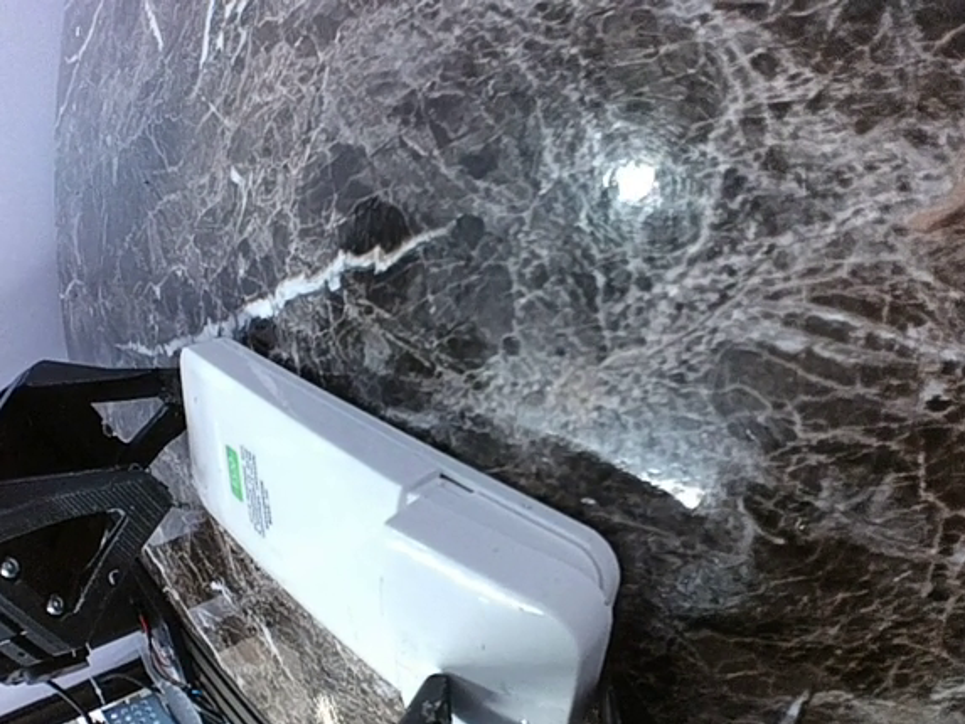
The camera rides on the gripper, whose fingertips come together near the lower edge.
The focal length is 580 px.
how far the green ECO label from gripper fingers approximately 3.7 inches
